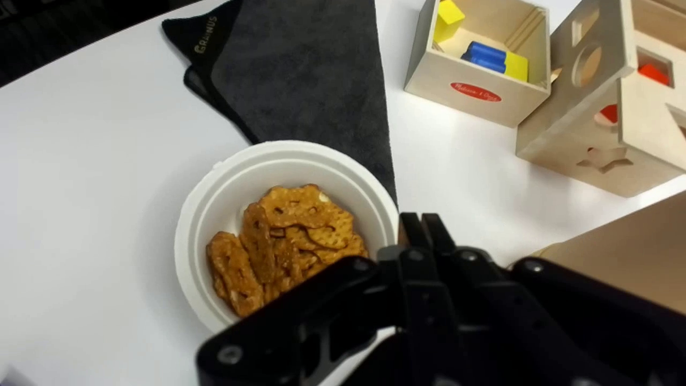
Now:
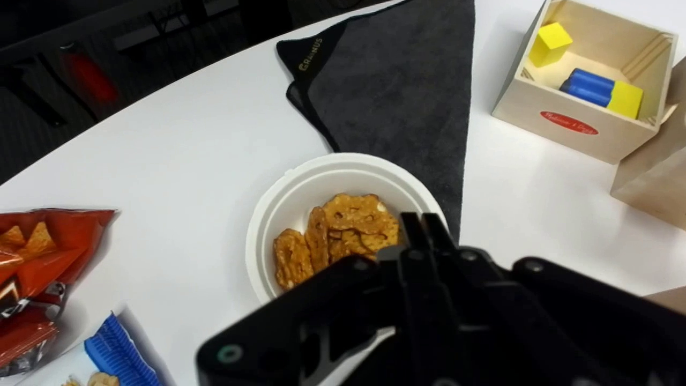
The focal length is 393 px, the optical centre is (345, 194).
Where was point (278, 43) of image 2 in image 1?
[164, 22]
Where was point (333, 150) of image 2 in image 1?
[250, 141]
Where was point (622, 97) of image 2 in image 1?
[513, 66]
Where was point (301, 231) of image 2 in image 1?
[235, 233]
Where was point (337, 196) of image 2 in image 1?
[273, 190]
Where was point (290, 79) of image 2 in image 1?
[186, 64]
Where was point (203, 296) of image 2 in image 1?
[122, 332]
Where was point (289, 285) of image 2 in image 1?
[232, 296]
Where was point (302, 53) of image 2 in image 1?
[196, 33]
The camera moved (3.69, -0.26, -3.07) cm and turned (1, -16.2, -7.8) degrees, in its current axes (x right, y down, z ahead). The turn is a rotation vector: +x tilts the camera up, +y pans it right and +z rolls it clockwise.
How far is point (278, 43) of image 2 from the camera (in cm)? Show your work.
In image 1: (164, 22)
Lens distortion: small
With the camera's turn undone = (164, 22) rotated by (-1, 16.2, 7.8) degrees = (308, 29)
Parallax in x = 308 - 278 = 30 px
Pixels from centre = 308 - 345 = -37 px
Depth = (focal length × move right - pixels from centre × move ahead) / parallax = (393 × 3.69 - (-37) × (-3.07)) / 30 = (1450.17 - 113.59) / 30 = 1336.58 / 30 = 44.6 cm
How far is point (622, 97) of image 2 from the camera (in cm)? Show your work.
In image 1: (513, 66)
Lens distortion: small
With the camera's turn undone = (513, 66) rotated by (-1, 16.2, 7.8) degrees = (685, 86)
Parallax in x = 685 - 622 = 63 px
Pixels from centre = 685 - 345 = 340 px
Depth = (focal length × move right - pixels from centre × move ahead) / parallax = (393 × 3.69 - 340 × (-3.07)) / 63 = (1450.17 - (-1043.8)) / 63 = 2493.97 / 63 = 39.6 cm
